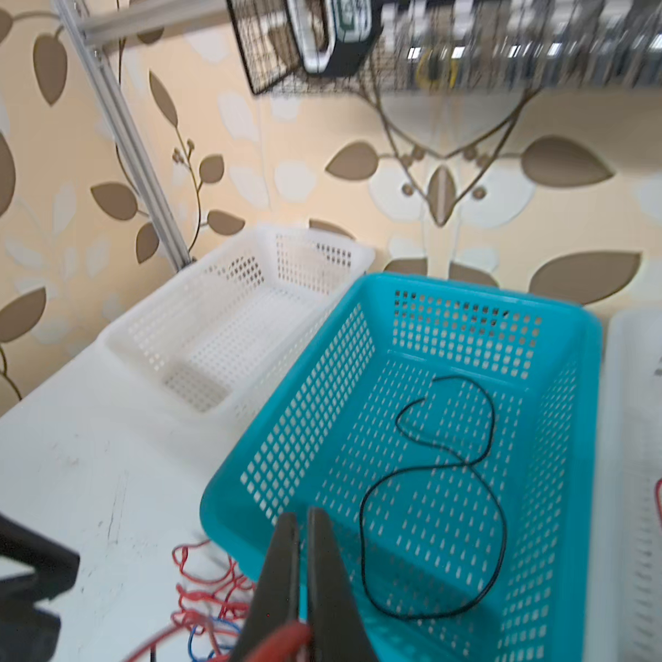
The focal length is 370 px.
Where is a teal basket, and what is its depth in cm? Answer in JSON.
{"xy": [411, 329], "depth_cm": 49.6}
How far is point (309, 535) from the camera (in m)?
0.087
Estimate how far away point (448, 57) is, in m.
0.256
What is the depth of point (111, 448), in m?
0.507
